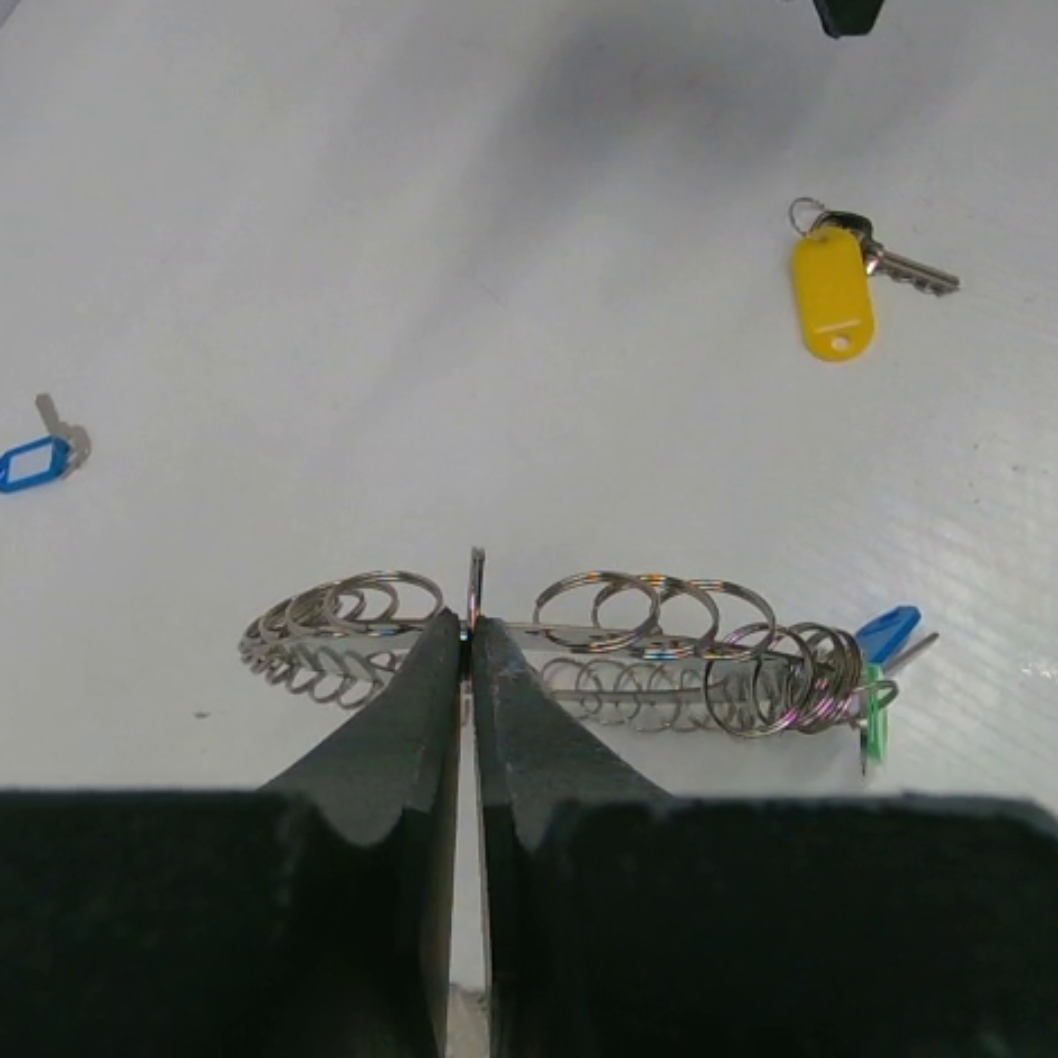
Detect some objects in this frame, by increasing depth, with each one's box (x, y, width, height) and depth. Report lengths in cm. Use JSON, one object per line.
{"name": "green key tag", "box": [863, 663, 27, 103], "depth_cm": 25.4}
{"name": "key with yellow tag", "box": [793, 225, 83, 137], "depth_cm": 29.6}

